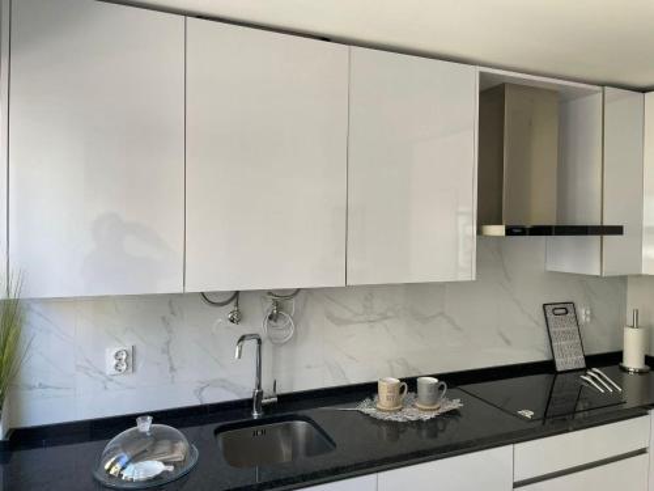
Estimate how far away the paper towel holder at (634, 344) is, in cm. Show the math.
Edge pixels: (633, 308), (637, 372)
True size ≈ 33.2 cm
Apparent size = √((637 - 633)² + (372 - 308)²) = 64 px
Focal length ≈ 500 px
Depth = focal length × true size / apparent size = 500 × 33.2 / 64 = 259.4 cm
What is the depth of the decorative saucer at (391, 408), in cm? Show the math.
Edge pixels: (376, 406), (402, 408)
True size ≈ 10.1 cm
Apparent size = √((402 - 376)² + (408 - 406)²) = 26 px
Depth = focal length × true size / apparent size = 500 × 10.1 / 26 = 194.2 cm
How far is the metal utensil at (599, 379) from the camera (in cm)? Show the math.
Edge pixels: (588, 370), (613, 390)
True size ≈ 15.2 cm
Apparent size = √((613 - 588)² + (390 - 370)²) = 32 px
Depth = focal length × true size / apparent size = 500 × 15.2 / 32 = 237.5 cm
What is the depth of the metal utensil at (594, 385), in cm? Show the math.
Edge pixels: (582, 375), (601, 393)
True size ≈ 12.5 cm
Apparent size = √((601 - 582)² + (393 - 375)²) = 26 px
Depth = focal length × true size / apparent size = 500 × 12.5 / 26 = 240.4 cm
